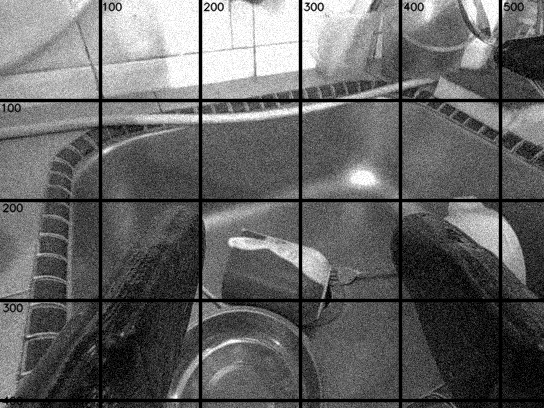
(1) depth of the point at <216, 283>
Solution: 0.373 m.
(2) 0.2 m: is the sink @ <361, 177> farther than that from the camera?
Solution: Yes.
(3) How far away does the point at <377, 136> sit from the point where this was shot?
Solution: 0.451 m.
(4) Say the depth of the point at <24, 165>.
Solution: 0.282 m.
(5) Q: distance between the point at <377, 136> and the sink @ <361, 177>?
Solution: 0.065 m.
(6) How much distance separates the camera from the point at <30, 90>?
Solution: 0.353 m.
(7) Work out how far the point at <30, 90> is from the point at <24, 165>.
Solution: 0.119 m.
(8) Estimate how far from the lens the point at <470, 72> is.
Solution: 0.394 m.
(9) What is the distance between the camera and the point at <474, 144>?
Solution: 0.362 m.
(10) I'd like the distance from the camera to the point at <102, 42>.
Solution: 0.356 m.
